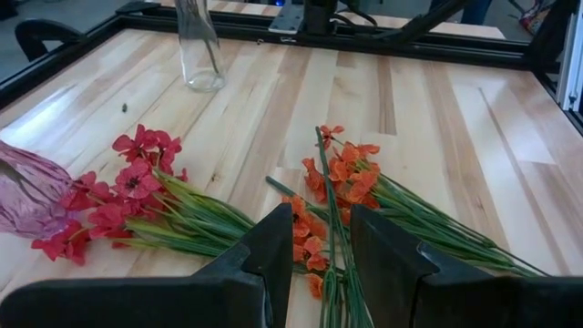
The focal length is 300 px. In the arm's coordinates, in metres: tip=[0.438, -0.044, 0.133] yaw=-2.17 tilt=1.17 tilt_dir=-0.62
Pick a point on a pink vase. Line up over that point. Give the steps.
Pink vase: at (35, 180)
Going straight down, the gripper lands: below the picture
Gap right in the picture ≈ -0.201 m
Gap up in the picture ≈ 0.085 m
Picture right, in the arm's axes = (cos(yaw), sin(yaw)) = (cos(-2.17), sin(-2.17)) = (-0.564, -0.826)
Picture up, in the arm's axes = (-sin(yaw), cos(yaw)) = (0.826, -0.564)
Move = gap right × picture right + gap up × picture up = -0.201 × (-0.564, -0.826) + 0.085 × (0.826, -0.564) = (0.184, 0.118) m
New position = tip + move = (0.438, -0.044) + (0.184, 0.118) = (0.622, 0.074) m
Distance to move = √(0.184² + 0.118²) = 0.219 m
Lined up before the move (within 0.02 m)? 0.219 ≥ 0.02, so no
